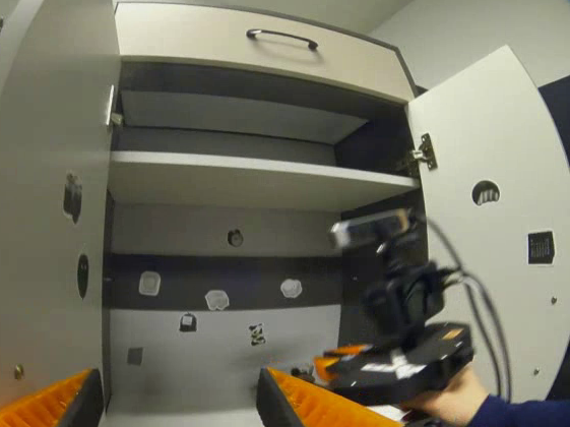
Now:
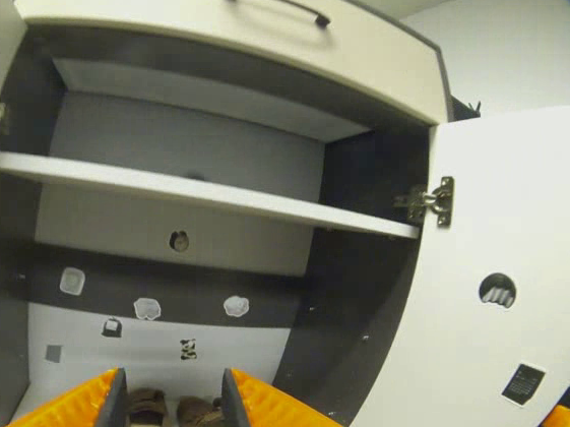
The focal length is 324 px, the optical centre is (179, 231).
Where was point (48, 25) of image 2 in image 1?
[132, 63]
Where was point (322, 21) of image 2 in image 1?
[313, 45]
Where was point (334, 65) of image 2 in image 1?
[328, 74]
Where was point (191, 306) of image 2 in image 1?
[253, 293]
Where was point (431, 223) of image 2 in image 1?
[424, 169]
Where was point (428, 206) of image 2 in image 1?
[418, 159]
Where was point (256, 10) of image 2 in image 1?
[269, 44]
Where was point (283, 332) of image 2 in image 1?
[335, 308]
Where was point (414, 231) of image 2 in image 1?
[415, 181]
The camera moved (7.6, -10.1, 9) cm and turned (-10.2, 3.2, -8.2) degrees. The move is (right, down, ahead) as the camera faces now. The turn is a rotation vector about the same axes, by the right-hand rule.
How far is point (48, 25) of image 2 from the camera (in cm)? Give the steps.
Same point in image 1: (132, 63)
Lens distortion: too large to triangulate
Depth by eye ≈ 21.2 cm
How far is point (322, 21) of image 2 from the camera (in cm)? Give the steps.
Same point in image 1: (313, 45)
Lens distortion: too large to triangulate
Depth by eye ≈ 23.0 cm
